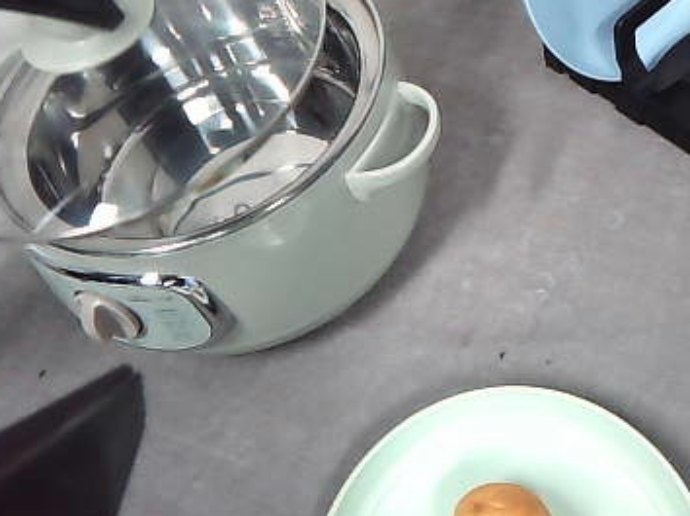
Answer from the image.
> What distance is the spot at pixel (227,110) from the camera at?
Roughly 623 mm
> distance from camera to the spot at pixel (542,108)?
Roughly 615 mm
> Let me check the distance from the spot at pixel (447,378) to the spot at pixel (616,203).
Roughly 160 mm
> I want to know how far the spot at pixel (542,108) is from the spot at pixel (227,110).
Roughly 223 mm
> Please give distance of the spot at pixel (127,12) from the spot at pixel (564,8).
Roughly 271 mm
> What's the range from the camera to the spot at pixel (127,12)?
Roughly 506 mm
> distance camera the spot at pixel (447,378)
Roughly 528 mm
